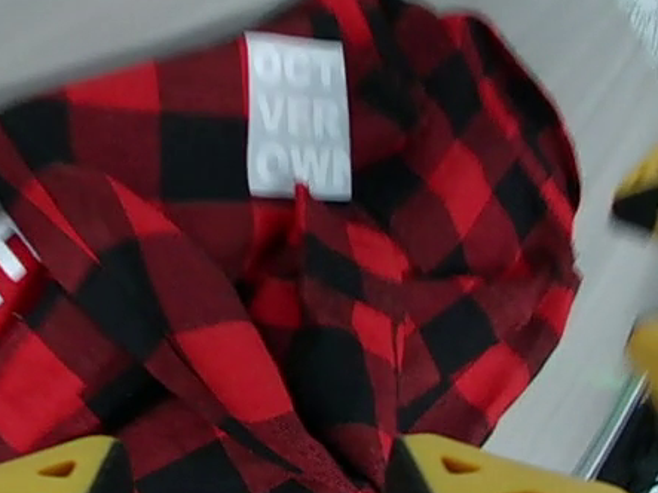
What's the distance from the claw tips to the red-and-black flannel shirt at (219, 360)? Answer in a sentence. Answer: The fingertips are 113 millimetres from the red-and-black flannel shirt at (219, 360).
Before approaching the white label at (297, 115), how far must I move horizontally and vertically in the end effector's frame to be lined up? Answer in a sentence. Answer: Aligning the claw with the white label at (297, 115) in the gripper's frame takes 25 millimetres to the right and 21 millimetres down.
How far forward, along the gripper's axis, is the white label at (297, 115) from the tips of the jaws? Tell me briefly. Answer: 202 millimetres from the fingertips.
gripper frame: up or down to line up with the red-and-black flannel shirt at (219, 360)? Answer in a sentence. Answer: In the gripper's frame, the vertical direction toward the red-and-black flannel shirt at (219, 360) is down.
